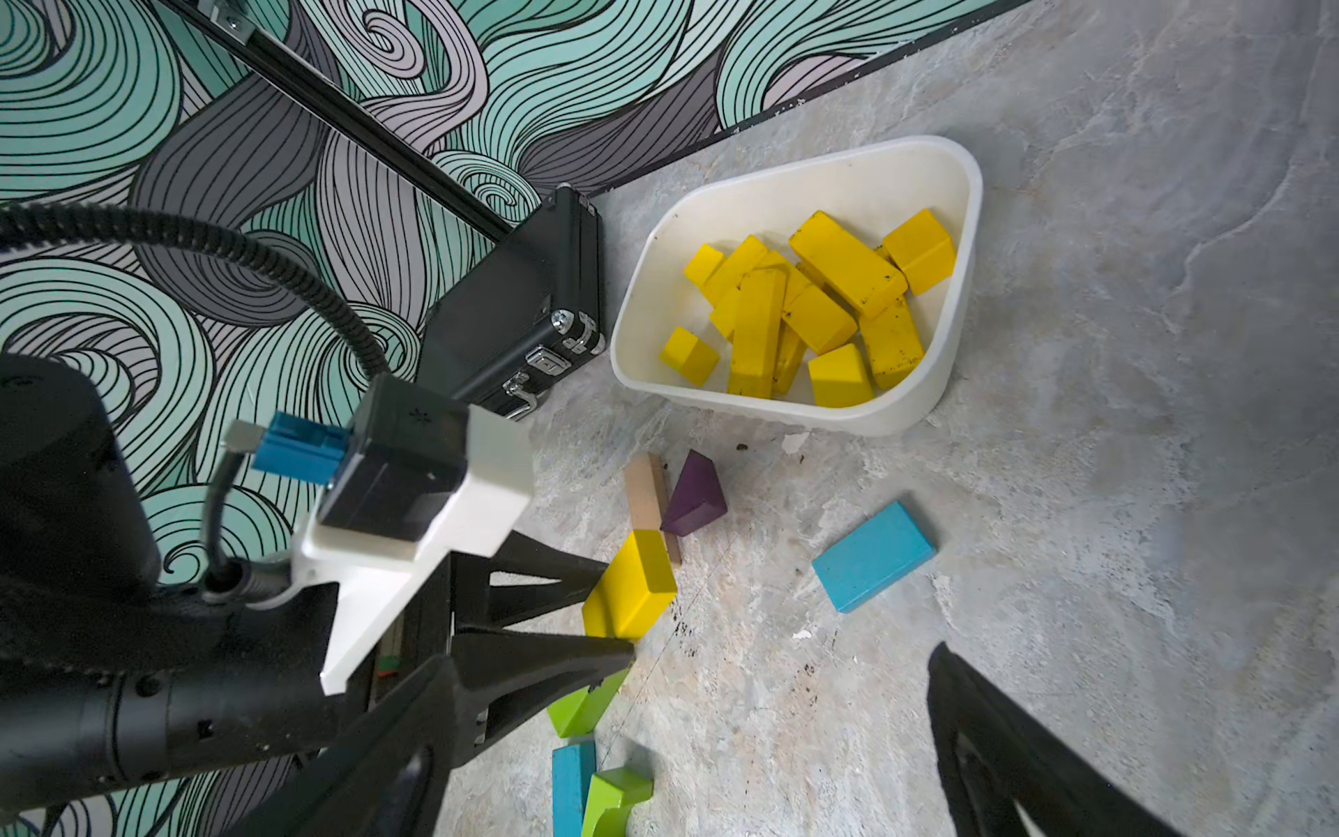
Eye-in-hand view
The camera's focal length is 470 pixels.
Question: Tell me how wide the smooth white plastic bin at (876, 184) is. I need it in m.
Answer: 0.170

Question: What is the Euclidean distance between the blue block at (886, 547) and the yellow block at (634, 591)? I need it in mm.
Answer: 140

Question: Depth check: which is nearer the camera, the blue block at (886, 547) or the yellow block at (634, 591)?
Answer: yellow block

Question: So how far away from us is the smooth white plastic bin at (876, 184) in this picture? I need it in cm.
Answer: 30.2

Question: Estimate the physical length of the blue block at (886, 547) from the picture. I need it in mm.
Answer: 58

